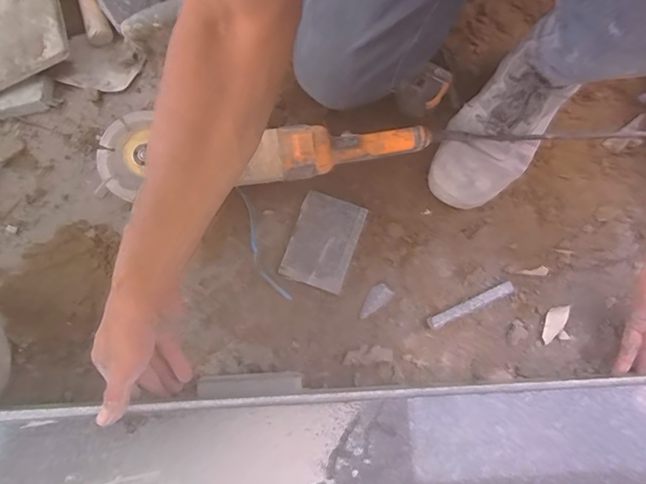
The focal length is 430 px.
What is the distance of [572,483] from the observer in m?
0.42

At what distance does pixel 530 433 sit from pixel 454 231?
0.27m

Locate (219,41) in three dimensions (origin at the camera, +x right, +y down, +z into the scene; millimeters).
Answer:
(-75, -144, 312)

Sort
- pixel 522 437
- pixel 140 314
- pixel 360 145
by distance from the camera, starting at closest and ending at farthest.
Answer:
pixel 140 314 < pixel 522 437 < pixel 360 145

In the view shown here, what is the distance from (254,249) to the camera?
1.924 feet

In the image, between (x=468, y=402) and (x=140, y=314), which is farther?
(x=468, y=402)

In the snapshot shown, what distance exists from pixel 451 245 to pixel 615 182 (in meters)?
0.26

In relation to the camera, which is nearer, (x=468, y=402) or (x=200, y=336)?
(x=468, y=402)

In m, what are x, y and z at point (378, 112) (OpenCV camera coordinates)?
(0.079, -0.184, 0.616)

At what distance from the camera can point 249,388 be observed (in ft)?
1.68

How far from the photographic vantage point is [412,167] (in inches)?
24.57

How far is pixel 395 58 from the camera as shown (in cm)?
50.4

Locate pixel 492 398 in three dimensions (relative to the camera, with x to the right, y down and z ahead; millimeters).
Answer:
(175, 161, 447)

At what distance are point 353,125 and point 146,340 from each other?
396 millimetres

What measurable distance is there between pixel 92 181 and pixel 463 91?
1.807 ft

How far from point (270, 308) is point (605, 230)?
0.47m

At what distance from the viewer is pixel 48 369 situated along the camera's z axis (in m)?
0.55

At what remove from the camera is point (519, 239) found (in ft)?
1.96

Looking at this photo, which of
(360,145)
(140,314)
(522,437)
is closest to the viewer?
(140,314)

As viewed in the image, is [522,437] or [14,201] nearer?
[522,437]

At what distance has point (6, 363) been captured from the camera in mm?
505

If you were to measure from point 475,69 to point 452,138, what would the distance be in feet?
0.54

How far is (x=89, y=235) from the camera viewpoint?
1.873 ft
